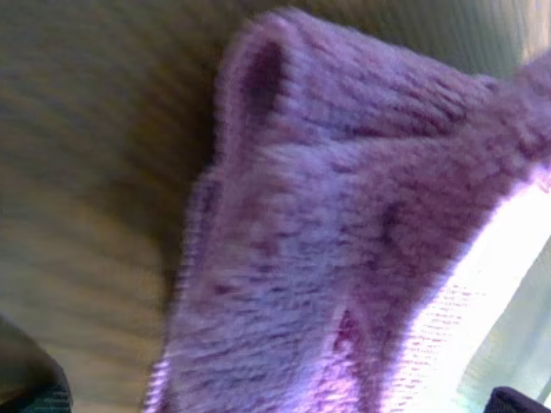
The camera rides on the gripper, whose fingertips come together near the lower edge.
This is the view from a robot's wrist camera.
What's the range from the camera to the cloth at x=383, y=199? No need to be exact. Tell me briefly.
It's roughly 3 inches from the lens.
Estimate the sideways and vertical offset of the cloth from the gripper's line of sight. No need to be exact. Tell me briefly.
Go 1 inch right and 2 inches up.
